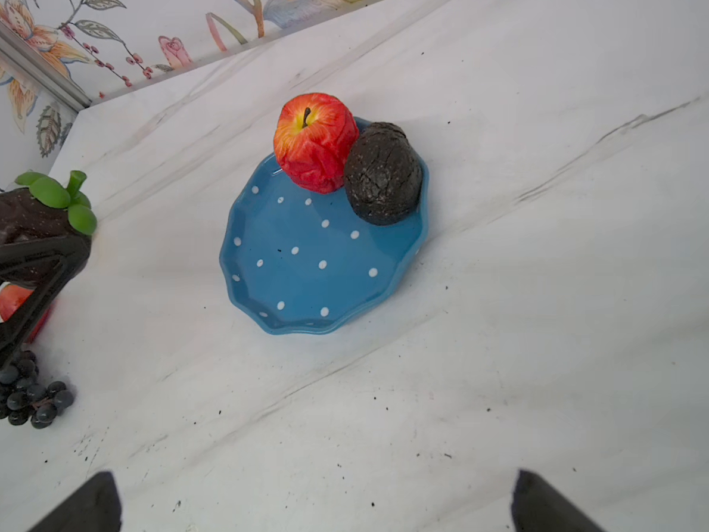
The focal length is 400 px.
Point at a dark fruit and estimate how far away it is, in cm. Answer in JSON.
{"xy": [381, 169], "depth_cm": 27.7}
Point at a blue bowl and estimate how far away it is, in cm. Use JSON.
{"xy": [310, 264], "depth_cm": 34.2}
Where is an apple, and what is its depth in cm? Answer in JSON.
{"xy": [317, 132], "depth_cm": 30.9}
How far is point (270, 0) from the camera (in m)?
0.526
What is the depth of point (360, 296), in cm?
30.6
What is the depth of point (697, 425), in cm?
20.1
